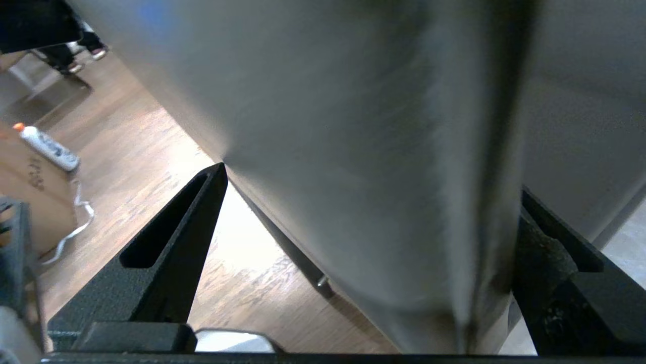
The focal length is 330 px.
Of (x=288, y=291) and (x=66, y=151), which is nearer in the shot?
(x=288, y=291)

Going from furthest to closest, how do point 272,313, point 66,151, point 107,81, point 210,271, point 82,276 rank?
1. point 107,81
2. point 66,151
3. point 82,276
4. point 210,271
5. point 272,313

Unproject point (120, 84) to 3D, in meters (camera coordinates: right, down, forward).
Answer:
(-1.381, -0.659, 2.167)

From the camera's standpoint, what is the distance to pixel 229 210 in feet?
3.430

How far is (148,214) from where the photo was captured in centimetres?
123.1

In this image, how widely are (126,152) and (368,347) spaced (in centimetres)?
148.3

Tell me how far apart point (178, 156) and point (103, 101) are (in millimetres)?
1234

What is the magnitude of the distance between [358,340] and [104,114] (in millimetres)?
2069

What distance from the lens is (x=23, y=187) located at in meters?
1.246

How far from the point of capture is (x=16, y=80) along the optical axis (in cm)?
300.1

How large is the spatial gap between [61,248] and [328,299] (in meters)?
1.216

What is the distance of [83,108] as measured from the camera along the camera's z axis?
7.217 feet

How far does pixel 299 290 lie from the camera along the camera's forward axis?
81.4 centimetres

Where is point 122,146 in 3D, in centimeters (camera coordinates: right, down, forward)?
(-102.9, -18.0, 163.7)

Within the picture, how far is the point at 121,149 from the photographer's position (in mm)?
1628

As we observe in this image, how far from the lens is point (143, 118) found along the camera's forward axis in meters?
1.712

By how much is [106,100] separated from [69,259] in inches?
50.36

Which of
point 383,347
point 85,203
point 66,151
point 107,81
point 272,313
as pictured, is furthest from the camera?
point 107,81

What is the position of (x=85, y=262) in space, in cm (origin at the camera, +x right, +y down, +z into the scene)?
(-90.3, 30.1, 120.8)

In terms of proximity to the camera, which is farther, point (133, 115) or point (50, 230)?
point (133, 115)

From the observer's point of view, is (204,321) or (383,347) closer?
(383,347)

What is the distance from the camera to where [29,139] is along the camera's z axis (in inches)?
60.42

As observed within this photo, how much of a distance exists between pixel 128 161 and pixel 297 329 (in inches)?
48.68
